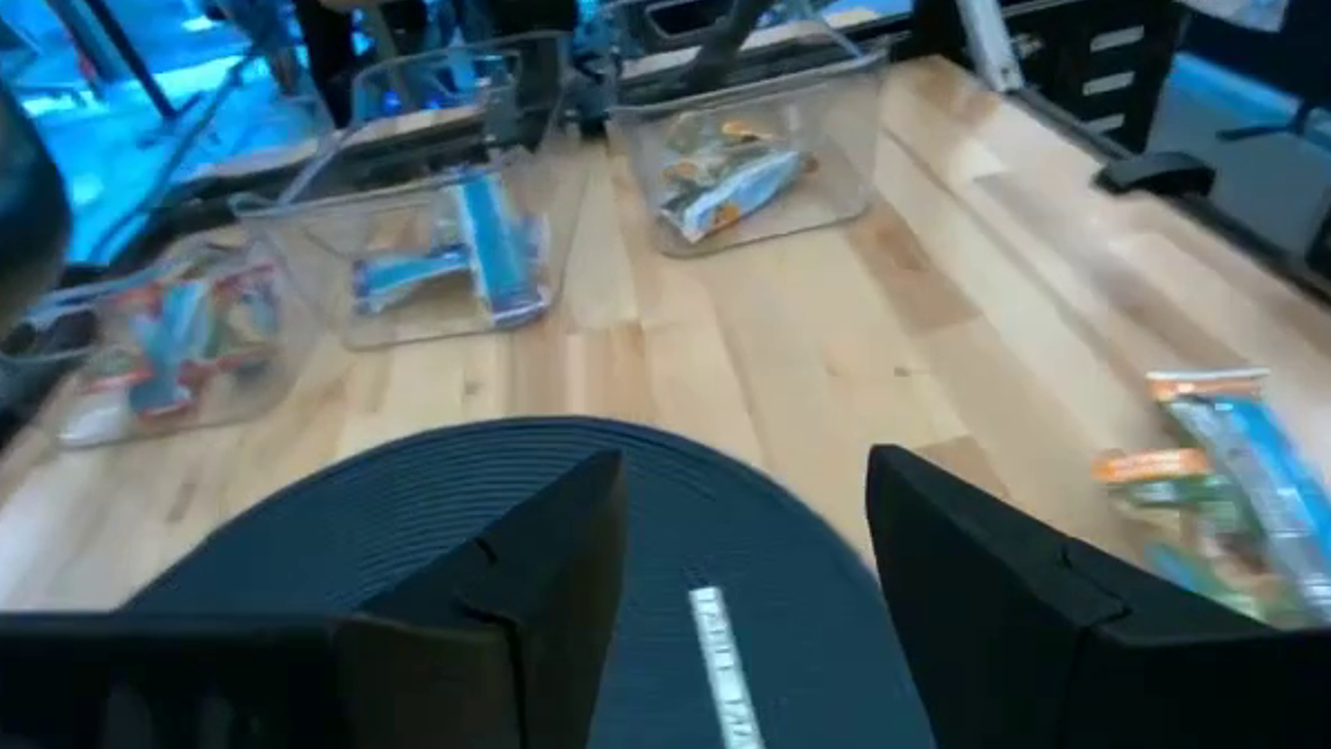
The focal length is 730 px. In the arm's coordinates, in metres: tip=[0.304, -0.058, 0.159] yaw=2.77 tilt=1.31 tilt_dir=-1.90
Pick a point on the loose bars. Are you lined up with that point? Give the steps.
Loose bars: pixel (1220, 484)
Going straight down, the gripper lands: below the picture
Error right in the picture ≈ 0.161 m
Error up in the picture ≈ 0.106 m
Picture right, in the arm's axes = (cos(yaw), sin(yaw)) = (cos(2.77), sin(2.77)) = (-0.932, 0.363)
Picture up, in the arm's axes = (-sin(yaw), cos(yaw)) = (-0.363, -0.932)
Move = error right × picture right + error up × picture up = 0.161 × (-0.932, 0.363) + 0.106 × (-0.363, -0.932) = (-0.189, -0.040) m
Target = tip + move = (0.304, -0.058) + (-0.189, -0.040) = (0.115, -0.098) m
Length of the move = √((-0.189)² + (-0.040)²) = 0.193 m
Lined up (within 0.02 m)? 0.193 ≥ 0.02, so no
